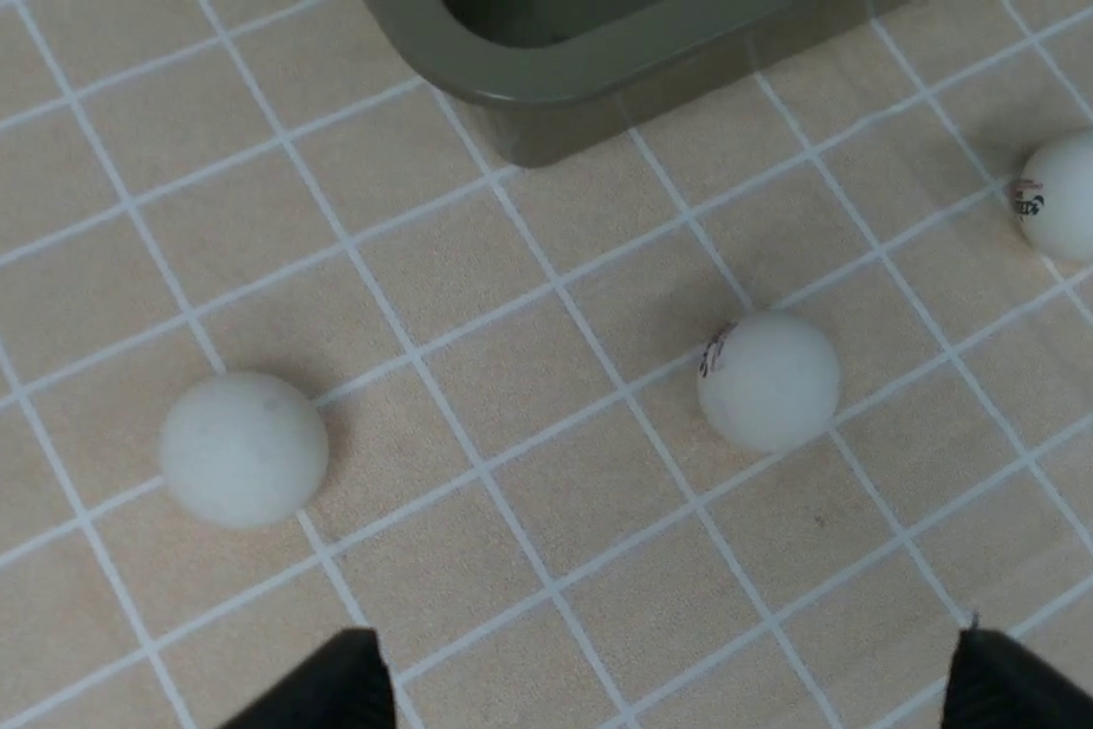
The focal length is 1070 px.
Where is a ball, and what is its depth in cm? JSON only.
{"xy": [241, 433], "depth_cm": 25.6}
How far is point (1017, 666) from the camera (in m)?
0.106
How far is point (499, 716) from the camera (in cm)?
28.0
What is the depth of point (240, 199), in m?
0.313
